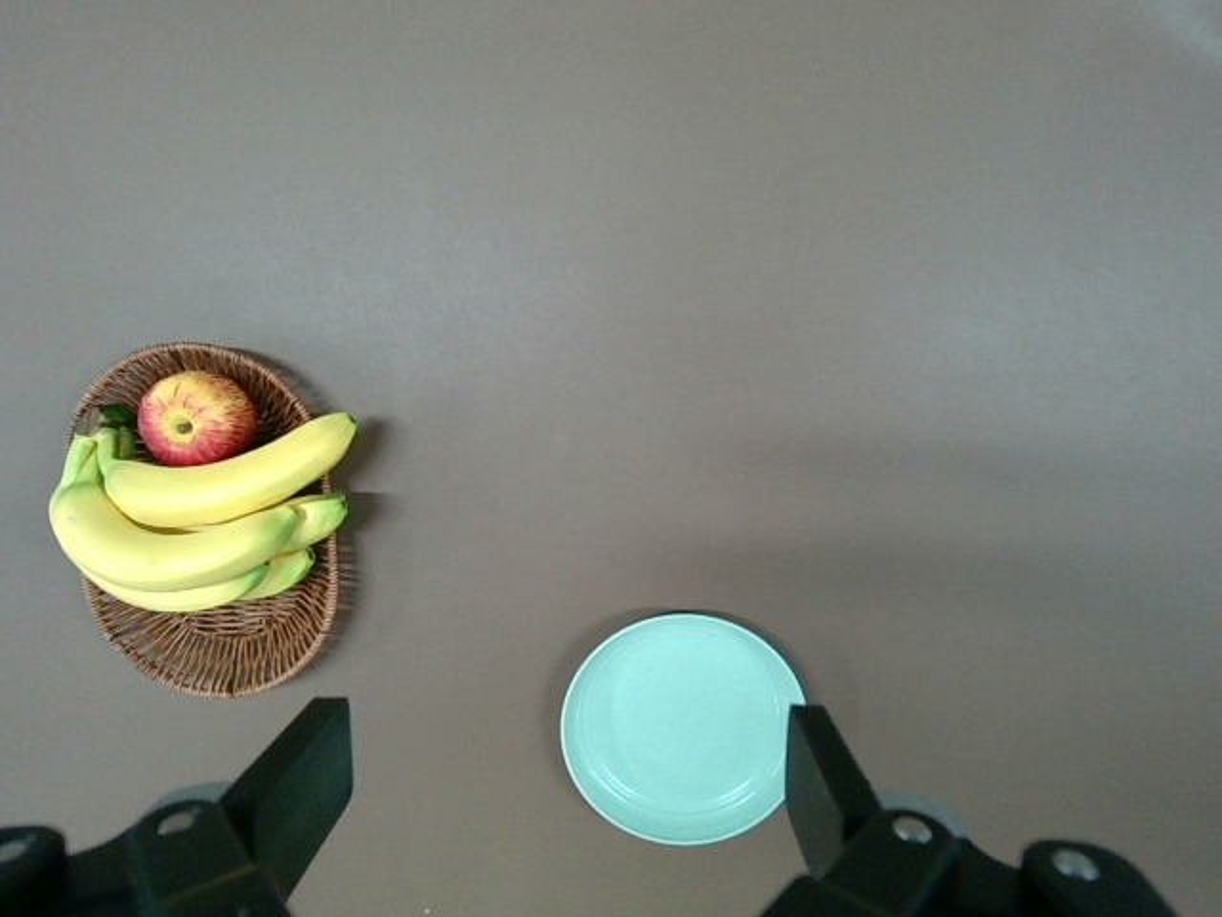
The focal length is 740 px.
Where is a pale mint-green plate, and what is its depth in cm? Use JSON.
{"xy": [676, 707], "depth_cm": 61.1}
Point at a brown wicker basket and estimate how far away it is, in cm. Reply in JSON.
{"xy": [231, 650], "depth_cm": 60.3}
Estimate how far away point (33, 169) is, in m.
0.562
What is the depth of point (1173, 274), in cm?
55.8
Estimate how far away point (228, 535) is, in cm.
50.2
